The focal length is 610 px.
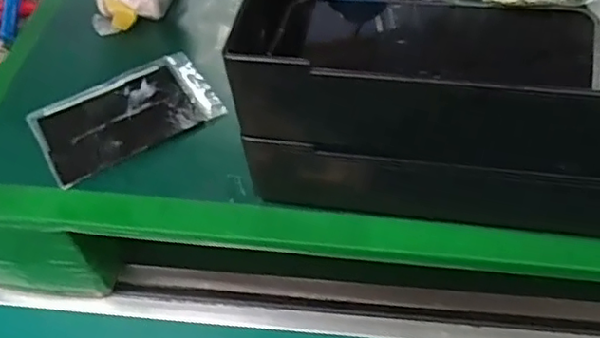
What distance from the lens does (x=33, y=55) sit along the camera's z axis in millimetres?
441

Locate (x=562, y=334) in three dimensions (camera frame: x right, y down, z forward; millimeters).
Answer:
(173, 109, 398)

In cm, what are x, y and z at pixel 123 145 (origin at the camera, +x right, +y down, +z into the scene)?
(-10.9, -1.4, 38.4)

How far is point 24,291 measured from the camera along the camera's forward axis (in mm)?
445

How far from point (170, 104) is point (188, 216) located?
8.8cm

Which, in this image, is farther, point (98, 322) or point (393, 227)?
point (98, 322)

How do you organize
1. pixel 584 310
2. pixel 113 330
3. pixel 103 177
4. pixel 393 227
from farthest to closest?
1. pixel 113 330
2. pixel 584 310
3. pixel 103 177
4. pixel 393 227

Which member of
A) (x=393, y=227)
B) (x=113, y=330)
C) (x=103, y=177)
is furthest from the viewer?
(x=113, y=330)

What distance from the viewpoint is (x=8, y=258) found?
1.343ft

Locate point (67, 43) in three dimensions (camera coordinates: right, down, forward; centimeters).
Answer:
(-16.7, -9.0, 44.9)

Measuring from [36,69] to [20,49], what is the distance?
3.0 centimetres

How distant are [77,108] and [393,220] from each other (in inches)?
8.58

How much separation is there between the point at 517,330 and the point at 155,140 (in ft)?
0.88

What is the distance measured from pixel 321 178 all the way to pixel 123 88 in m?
0.16

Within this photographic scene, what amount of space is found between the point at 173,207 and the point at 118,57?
0.15 m

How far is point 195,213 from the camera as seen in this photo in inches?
13.80

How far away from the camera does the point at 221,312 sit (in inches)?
16.75

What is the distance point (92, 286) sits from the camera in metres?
0.42

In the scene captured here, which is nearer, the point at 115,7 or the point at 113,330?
the point at 115,7

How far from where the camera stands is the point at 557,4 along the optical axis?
0.999 feet

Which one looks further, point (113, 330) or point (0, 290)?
point (113, 330)

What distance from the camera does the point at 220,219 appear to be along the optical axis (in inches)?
13.68

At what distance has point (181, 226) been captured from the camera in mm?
352
